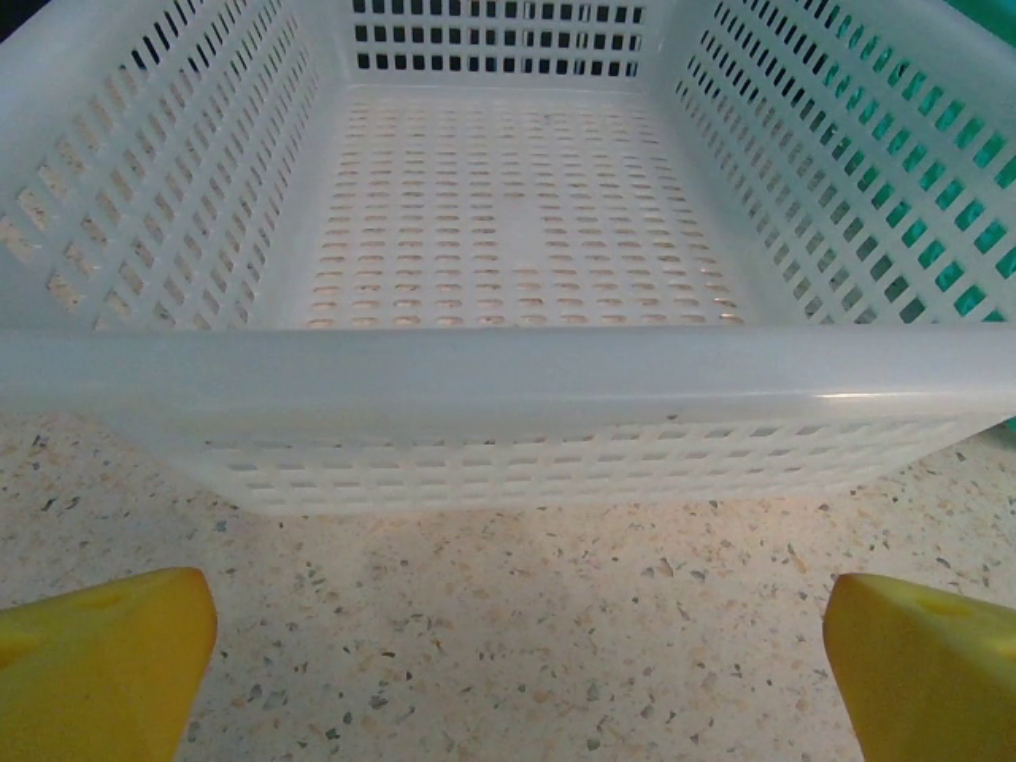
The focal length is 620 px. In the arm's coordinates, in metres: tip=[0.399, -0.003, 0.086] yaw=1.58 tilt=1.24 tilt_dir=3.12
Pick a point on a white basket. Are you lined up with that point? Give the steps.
White basket: at (611, 178)
Spot straight below the gripper: (492, 737)
Gap right in the picture ≈ 0.050 m
Gap up in the picture ≈ 0.245 m
Picture right, in the arm's axes = (cos(yaw), sin(yaw)) = (cos(1.58), sin(1.58)) = (-0.009, 1.000)
Picture up, in the arm's axes = (-sin(yaw), cos(yaw)) = (-1.000, -0.009)
Move = gap right × picture right + gap up × picture up = 0.050 × (-0.009, 1.000) + 0.245 × (-1.000, -0.009) = (-0.245, 0.048) m
New position = tip + move = (0.399, -0.003) + (-0.245, 0.048) = (0.154, 0.045) m
Length of the move = √((-0.245)² + 0.048²) = 0.250 m
Lined up (within 0.02 m)? 0.250 ≥ 0.02, so no
